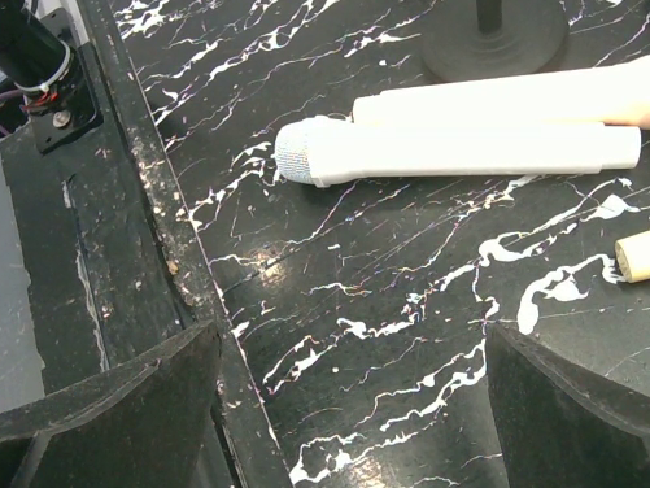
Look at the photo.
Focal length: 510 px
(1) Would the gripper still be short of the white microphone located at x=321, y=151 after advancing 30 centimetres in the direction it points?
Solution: Nope.
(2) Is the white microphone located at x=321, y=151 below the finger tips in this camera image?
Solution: Nope.
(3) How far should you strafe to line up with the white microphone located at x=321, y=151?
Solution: 2.1 centimetres left.
